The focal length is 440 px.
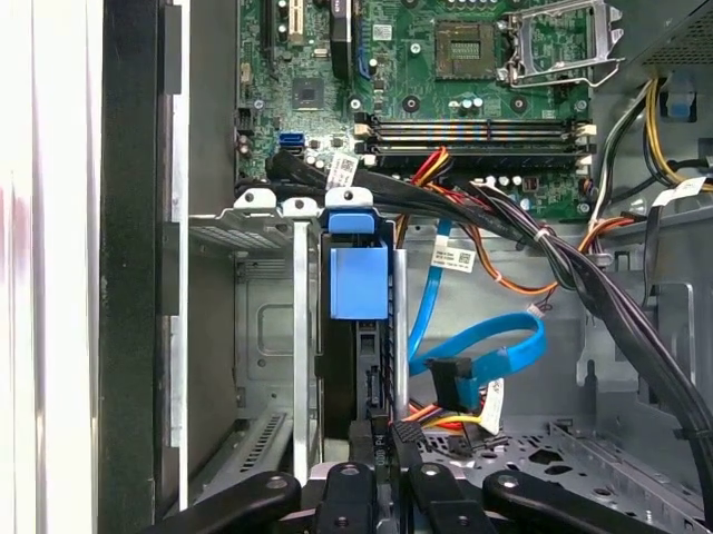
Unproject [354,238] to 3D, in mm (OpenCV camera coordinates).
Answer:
(0, -12, 165)

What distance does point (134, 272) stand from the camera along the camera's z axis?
143mm

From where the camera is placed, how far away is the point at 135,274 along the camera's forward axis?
0.143 meters

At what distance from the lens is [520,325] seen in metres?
0.186

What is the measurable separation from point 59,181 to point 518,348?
330 mm

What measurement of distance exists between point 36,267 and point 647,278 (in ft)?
1.297

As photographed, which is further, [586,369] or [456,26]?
[456,26]

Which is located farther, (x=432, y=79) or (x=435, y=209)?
(x=432, y=79)

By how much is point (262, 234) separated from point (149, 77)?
3.47 inches

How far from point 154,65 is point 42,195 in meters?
0.238

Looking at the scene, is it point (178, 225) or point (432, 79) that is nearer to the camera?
point (178, 225)

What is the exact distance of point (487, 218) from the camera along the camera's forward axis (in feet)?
0.805

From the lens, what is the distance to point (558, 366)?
317mm

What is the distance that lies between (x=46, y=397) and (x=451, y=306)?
0.982 feet

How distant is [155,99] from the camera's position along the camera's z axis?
0.145 metres

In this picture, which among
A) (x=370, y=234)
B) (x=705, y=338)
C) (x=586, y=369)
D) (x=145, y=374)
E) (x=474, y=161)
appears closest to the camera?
(x=145, y=374)

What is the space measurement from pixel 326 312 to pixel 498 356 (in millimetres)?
71

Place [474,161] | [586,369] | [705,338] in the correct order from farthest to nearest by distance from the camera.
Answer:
[474,161], [586,369], [705,338]

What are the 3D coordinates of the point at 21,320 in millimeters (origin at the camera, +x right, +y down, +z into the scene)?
(-241, 36, 317)

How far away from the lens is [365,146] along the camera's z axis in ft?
0.949

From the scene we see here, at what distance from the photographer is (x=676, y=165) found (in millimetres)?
313

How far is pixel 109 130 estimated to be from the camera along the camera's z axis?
144mm

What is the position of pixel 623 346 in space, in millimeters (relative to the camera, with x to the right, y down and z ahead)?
(122, 34, 198)
